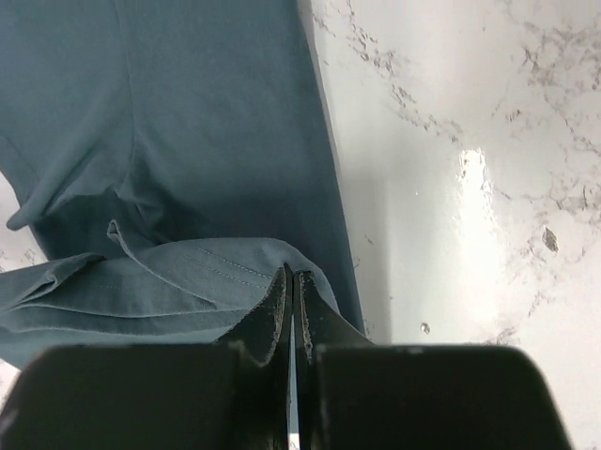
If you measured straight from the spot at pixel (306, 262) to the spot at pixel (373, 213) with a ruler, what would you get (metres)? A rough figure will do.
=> 0.05
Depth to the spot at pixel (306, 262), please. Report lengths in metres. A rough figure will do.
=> 0.18
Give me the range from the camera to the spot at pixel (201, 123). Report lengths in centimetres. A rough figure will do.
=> 20
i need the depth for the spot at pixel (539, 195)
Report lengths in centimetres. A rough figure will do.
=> 17
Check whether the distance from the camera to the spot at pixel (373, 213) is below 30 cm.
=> yes
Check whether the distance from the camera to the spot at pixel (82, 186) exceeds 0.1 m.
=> yes
